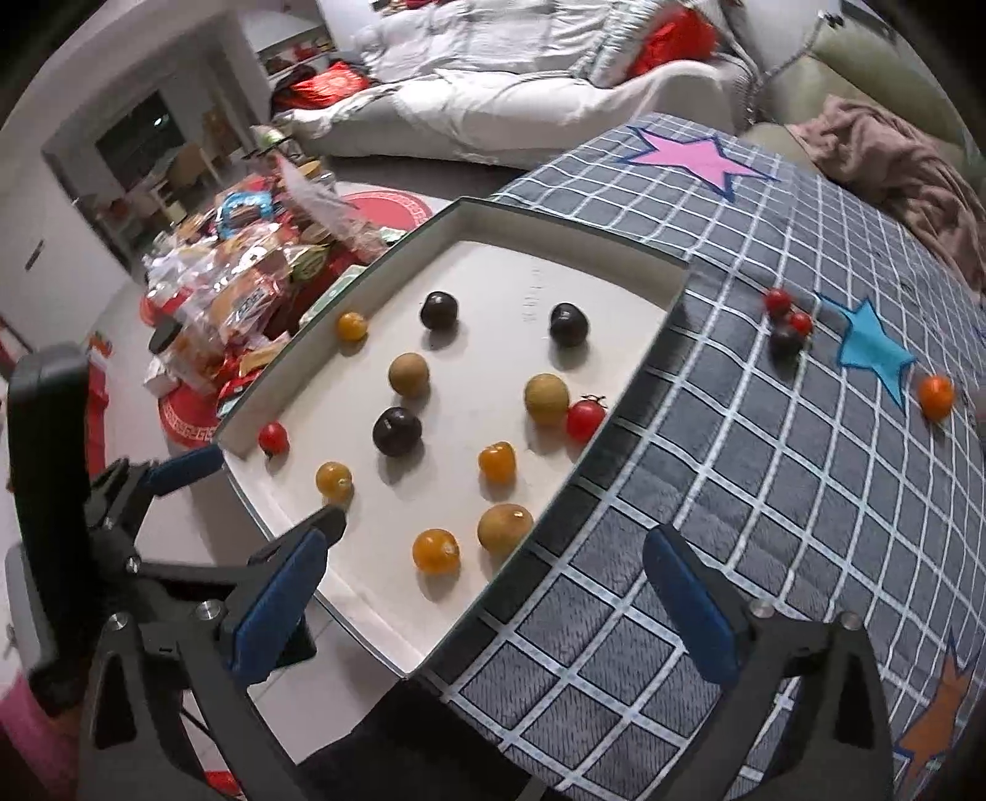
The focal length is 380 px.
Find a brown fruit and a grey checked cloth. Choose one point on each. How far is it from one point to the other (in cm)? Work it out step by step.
Brown fruit: at (503, 527), depth ≈ 16.6 cm
Grey checked cloth: at (770, 469), depth ≈ 17.1 cm
Gap across the image ≈ 15.8 cm
Depth gap = 17.1 − 16.6 = 0.5 cm
Straight-line distance = √(gap across the image² + depth gap²) = √(15.8² + 0.5²) = 15.8 cm
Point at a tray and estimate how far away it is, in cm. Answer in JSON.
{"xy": [370, 610], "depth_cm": 17.8}
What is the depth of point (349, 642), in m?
0.680
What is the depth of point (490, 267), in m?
0.285
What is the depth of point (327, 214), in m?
0.573
